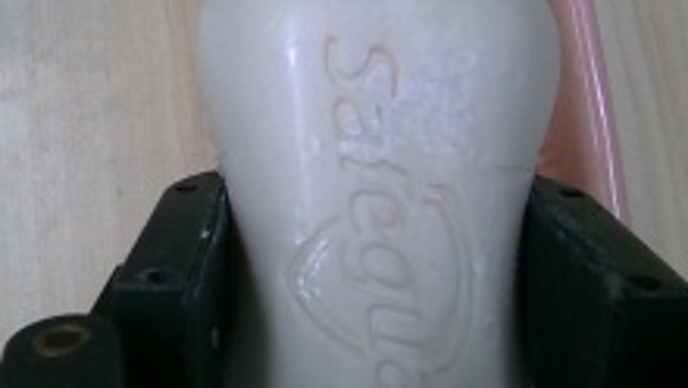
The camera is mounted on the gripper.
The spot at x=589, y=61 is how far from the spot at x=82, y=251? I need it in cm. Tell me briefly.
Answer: Straight line: 13.3 cm.
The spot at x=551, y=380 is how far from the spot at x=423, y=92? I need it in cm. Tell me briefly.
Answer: Straight line: 3.5 cm.
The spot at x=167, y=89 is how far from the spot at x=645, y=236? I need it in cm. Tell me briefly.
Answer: Straight line: 13.4 cm.
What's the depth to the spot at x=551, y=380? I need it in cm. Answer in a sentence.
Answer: Its depth is about 7.7 cm.
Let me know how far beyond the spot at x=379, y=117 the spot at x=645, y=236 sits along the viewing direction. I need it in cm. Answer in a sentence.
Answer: The spot at x=645, y=236 is farther by 11.6 cm.
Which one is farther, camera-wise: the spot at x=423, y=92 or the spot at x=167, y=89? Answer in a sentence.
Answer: The spot at x=167, y=89 sits farther back.
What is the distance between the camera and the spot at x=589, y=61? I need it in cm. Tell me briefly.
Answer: Somewhere near 15.7 cm.
